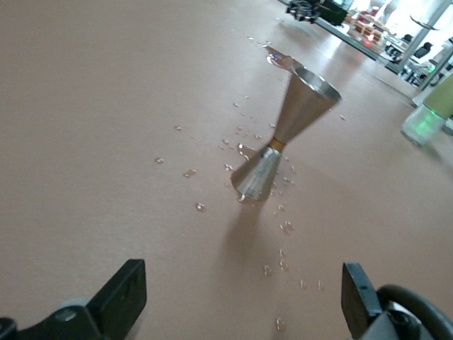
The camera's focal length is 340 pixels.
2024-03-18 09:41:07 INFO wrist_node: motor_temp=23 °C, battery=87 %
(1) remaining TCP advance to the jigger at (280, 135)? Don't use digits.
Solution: thirteen centimetres
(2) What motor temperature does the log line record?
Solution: 23 °C
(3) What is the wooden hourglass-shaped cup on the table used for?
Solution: The hourglass-shaped cup isn't wooden but shiny metal, and it looks like a jigger for measuring drinks.
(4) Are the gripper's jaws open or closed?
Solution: The gripper is open, with its two jaws wide apart.
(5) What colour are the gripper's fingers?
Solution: The gripper's fingers are black.
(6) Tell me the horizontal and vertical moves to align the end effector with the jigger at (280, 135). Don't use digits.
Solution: right: two centimetres, then up: seven centimetres
